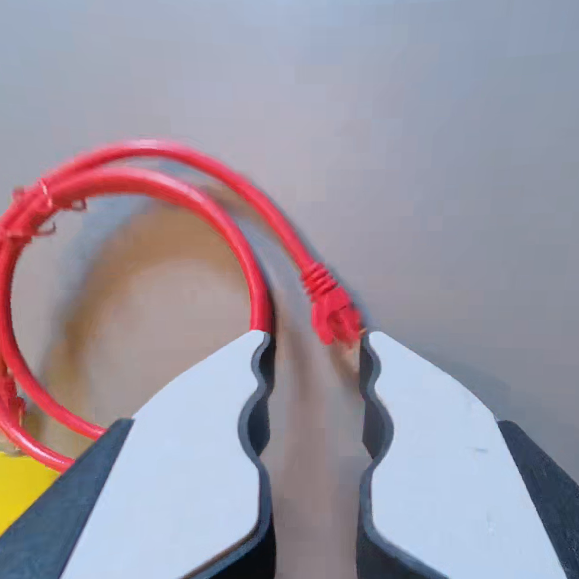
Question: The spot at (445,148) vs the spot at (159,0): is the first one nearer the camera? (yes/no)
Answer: Yes.

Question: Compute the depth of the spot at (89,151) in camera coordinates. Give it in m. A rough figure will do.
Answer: 0.21 metres.

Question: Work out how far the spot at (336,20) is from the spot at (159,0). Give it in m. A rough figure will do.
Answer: 0.07 metres.

